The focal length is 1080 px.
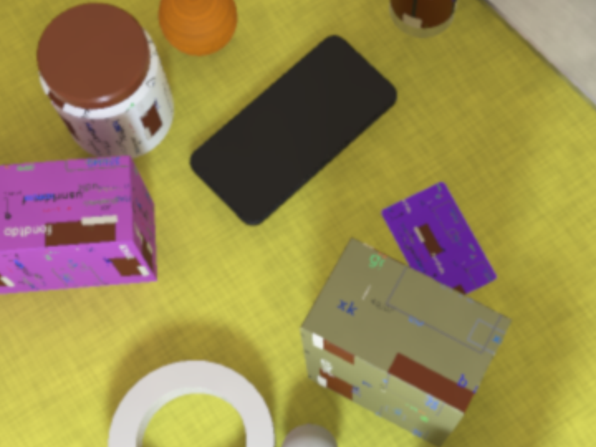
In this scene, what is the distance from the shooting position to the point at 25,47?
867 mm

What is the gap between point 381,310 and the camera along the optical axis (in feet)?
2.047

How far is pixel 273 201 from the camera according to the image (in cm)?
81.0

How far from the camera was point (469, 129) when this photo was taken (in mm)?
831

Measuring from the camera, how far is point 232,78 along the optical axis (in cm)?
85.2

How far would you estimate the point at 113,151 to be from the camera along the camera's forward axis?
2.660ft

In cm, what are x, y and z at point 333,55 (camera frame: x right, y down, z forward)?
(2.8, -13.0, 84.6)

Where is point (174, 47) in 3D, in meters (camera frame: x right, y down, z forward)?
(-0.093, -0.134, 0.840)

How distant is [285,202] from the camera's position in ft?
2.683

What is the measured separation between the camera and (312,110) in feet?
2.730

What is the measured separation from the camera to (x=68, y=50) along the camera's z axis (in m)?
0.750
